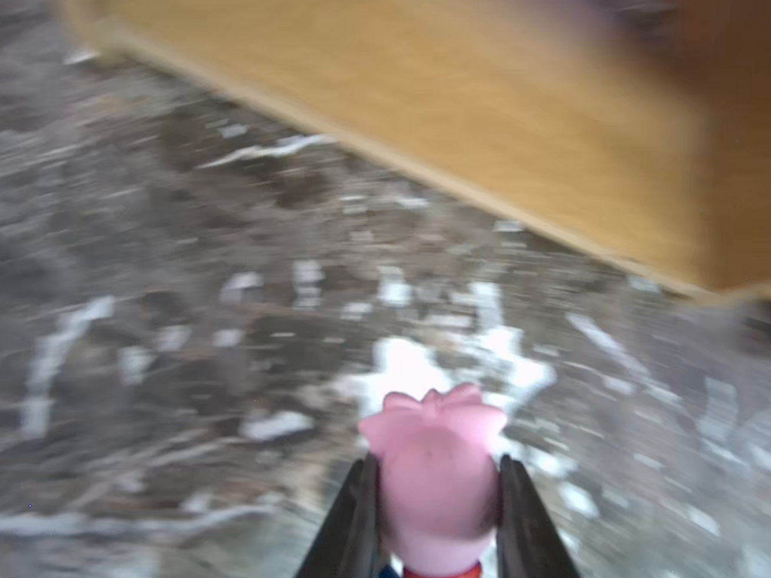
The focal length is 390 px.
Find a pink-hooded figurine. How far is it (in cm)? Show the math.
Position in the image: (430, 437)
Edges: (379, 497), (498, 497)
Size in the image = 498 - 379 = 119 px
Physical size: about 2.5 cm
Distance = focal length * physical size / size in the image = 390 * 2.5 / 119 = 8.2 cm
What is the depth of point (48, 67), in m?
0.145
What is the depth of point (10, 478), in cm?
11.7
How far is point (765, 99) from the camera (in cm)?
22.6
